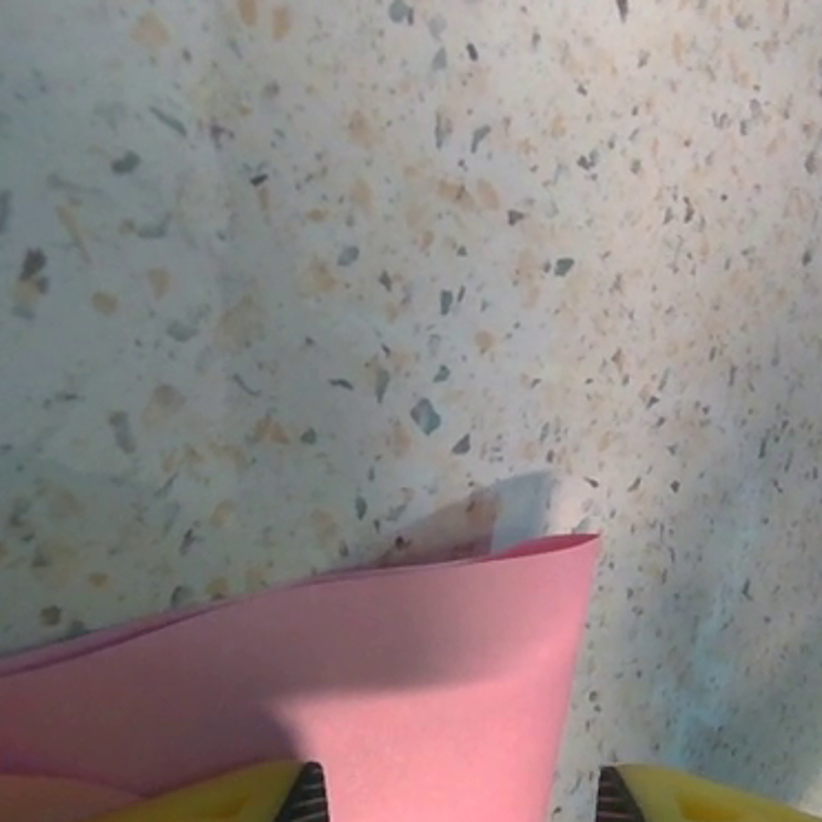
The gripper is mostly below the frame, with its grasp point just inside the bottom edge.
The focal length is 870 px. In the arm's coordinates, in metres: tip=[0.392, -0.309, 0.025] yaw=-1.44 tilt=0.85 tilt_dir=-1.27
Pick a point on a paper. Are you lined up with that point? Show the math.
Paper: at (419, 676)
Going straight down, the gripper lands at: (374, 751)
Error right in the picture ≈ 0.007 m
Error up in the picture ≈ 0.007 m
Picture right, in the arm's axes = (cos(yaw), sin(yaw)) = (cos(-1.44), sin(-1.44)) = (0.130, -0.991)
Picture up, in the arm's axes = (-sin(yaw), cos(yaw)) = (0.991, 0.130)
Move = error right × picture right + error up × picture up = 0.007 × (0.130, -0.991) + 0.007 × (0.991, 0.130) = (0.008, -0.006) m
Goal = tip + move = (0.392, -0.309) + (0.008, -0.006) = (0.400, -0.315) m
Distance to move = √(0.008² + (-0.006)²) = 0.010 m
Lined up (within 0.02 m)? 0.010 < 0.02, so yes
